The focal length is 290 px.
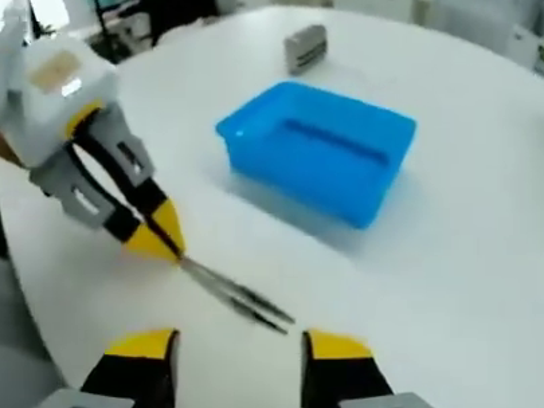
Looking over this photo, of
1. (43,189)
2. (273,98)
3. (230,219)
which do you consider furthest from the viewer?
(273,98)

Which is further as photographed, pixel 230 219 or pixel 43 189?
pixel 230 219

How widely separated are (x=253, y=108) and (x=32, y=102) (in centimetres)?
22.9

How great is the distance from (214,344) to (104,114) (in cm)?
18.2

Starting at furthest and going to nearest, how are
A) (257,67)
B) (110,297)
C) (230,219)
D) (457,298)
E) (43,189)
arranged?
(257,67) > (230,219) > (110,297) > (457,298) > (43,189)

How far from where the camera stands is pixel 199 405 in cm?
15.1

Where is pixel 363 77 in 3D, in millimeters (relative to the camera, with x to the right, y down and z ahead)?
(162, -214, 439)

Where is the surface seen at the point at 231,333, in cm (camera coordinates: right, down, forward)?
(-2.7, 9.3, 18.7)

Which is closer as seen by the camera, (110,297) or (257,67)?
(110,297)

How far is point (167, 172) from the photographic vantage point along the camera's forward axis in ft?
1.010

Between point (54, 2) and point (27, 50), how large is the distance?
14.346 feet

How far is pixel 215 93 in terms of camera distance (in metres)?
0.433

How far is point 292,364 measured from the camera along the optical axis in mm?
170

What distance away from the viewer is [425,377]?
0.151 m

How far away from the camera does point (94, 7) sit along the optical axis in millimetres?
1166

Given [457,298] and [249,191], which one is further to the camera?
[249,191]

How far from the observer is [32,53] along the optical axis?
3.64 inches

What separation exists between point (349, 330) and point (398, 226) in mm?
105

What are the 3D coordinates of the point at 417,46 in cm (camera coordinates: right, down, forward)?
(37.8, -38.5, 57.0)

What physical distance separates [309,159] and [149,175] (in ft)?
0.552

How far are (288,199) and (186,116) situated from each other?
225 mm

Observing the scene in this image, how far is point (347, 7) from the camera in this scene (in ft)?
6.907

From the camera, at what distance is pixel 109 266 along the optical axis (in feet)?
0.744
